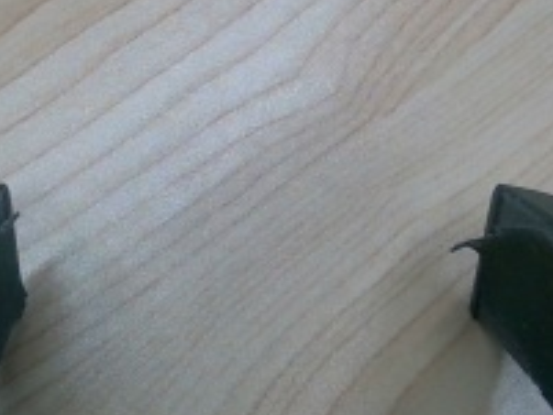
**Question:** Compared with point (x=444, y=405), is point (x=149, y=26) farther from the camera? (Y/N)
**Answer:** Y

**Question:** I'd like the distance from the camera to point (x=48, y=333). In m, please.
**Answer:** 0.095 meters

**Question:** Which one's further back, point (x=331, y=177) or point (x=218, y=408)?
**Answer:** Point (x=331, y=177)

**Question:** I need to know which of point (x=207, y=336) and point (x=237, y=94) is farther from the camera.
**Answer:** Point (x=237, y=94)

